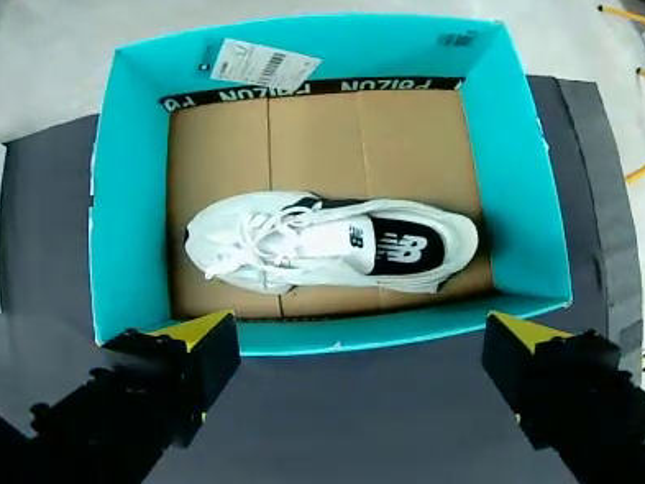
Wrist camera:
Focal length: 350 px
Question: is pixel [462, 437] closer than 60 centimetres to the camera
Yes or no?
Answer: yes

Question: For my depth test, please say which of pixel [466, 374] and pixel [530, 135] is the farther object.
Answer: pixel [466, 374]

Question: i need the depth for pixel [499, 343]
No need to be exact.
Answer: roughly 10 centimetres

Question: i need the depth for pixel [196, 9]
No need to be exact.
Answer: roughly 129 centimetres

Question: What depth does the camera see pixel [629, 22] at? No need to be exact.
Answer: roughly 122 centimetres

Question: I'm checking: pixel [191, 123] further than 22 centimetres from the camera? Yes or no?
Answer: yes

